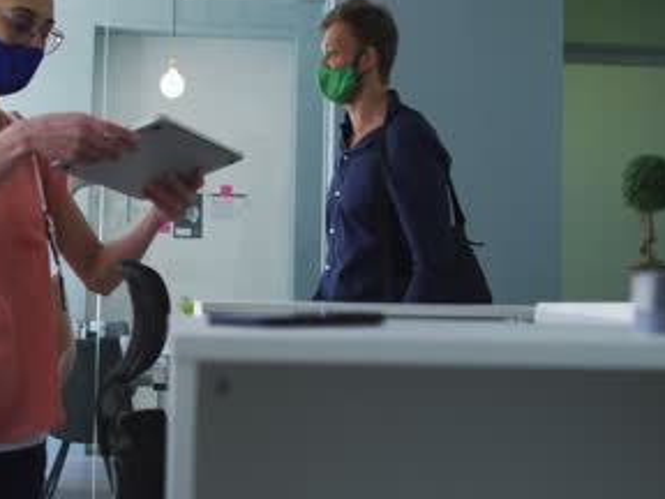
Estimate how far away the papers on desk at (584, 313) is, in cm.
147.6
